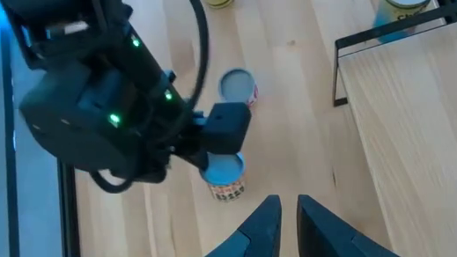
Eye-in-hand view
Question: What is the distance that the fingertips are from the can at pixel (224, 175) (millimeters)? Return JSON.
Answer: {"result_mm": 296}

